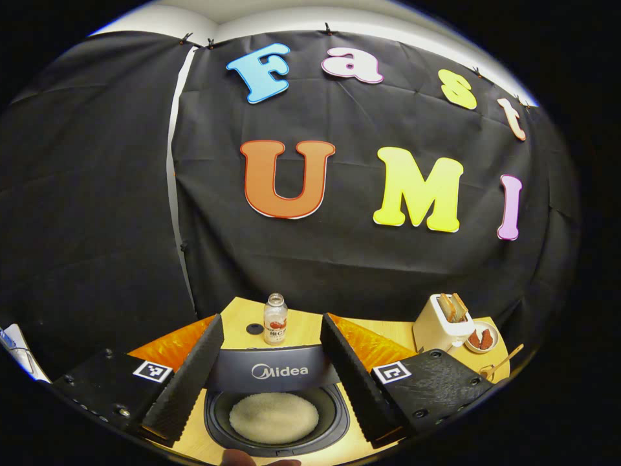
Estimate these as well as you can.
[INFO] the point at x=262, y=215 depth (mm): 673
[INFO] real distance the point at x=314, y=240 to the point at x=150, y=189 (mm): 615
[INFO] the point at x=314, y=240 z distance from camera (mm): 673
